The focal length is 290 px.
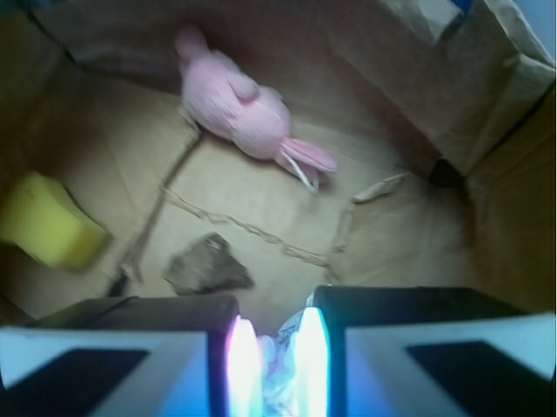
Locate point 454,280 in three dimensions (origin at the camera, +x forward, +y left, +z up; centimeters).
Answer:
(15.3, -10.5, -3.7)

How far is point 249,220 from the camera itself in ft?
0.544

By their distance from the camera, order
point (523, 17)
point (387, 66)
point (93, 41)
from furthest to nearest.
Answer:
point (93, 41) → point (387, 66) → point (523, 17)

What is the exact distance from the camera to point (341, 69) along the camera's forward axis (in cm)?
14.7

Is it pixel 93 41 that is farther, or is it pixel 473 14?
pixel 93 41

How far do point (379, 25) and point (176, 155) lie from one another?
123mm

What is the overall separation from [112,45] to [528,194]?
0.213m

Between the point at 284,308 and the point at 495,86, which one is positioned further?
the point at 284,308

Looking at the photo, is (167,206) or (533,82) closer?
(533,82)

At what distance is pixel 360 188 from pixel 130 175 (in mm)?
137

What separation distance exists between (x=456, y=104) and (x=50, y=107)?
0.222 m

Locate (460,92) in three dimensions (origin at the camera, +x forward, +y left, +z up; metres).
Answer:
(0.095, -0.069, 0.042)

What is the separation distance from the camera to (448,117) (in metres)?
0.106

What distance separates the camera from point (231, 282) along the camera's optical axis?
5.62 inches

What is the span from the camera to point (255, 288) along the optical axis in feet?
0.524

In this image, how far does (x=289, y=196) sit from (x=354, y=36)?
8.6 centimetres

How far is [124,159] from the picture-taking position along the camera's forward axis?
171mm

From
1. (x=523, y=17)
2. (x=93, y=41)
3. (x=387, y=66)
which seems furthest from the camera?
(x=93, y=41)

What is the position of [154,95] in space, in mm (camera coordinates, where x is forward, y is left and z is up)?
(176, 69, 73)

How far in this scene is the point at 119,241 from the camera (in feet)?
0.527

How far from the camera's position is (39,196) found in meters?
0.140

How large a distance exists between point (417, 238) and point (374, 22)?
11.4 cm

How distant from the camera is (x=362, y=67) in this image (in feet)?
0.411
